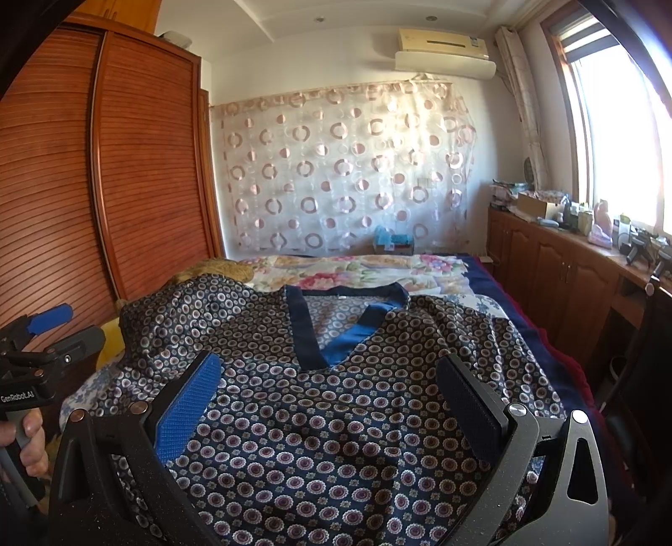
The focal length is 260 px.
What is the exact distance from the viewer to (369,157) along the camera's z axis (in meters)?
1.891

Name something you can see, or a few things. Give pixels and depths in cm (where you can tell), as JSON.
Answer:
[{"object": "plain blue V-neck band", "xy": [318, 331]}, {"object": "floral bedspread", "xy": [357, 269], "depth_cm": 137.6}]

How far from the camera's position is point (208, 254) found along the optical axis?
134.6cm

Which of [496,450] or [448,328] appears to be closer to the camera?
[496,450]

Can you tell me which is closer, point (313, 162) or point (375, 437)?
point (375, 437)

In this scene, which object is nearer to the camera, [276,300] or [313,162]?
[276,300]

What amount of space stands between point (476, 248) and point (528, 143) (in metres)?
1.057

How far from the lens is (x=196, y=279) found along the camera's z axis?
43.8 cm

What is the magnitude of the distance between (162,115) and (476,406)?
1.380m

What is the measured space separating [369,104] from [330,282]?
1.510 metres

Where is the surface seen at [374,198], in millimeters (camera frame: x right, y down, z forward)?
(370, -642, 2016)

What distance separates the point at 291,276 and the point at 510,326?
3.694 feet

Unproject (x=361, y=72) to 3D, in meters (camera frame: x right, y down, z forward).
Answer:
(0.263, -1.684, 1.610)

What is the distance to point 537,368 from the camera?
0.229 m

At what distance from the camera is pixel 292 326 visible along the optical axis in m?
0.400

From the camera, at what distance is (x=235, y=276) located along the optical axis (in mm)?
519

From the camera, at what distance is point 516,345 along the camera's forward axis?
0.925 ft

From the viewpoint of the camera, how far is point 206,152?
4.053 ft
